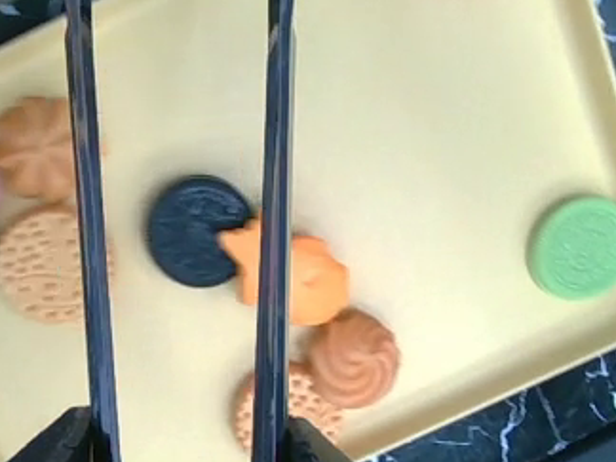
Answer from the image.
Compared to the swirl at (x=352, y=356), is the pale yellow tray at (x=457, y=109) more to the left or to the right in this photo? Format: JSON
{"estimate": "right"}
As seen in the frame, should the pale yellow tray at (x=457, y=109) be carried up or down to reach the swirl? Format: JSON
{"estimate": "down"}
If the camera-carrying gripper advances 30 cm, do the fingertips travel past the point even with the pale yellow tray at (x=457, y=109)? Format: JSON
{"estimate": true}
